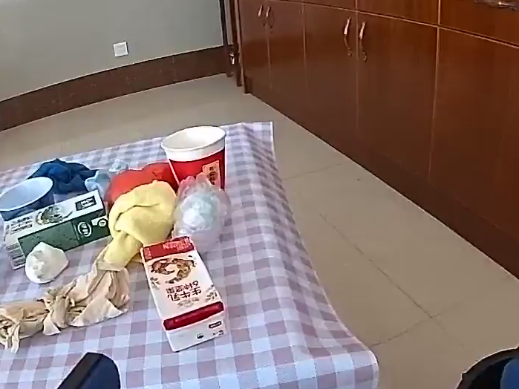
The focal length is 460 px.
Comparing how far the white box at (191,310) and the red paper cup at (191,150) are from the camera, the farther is the red paper cup.
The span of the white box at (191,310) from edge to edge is 2.0 inches.
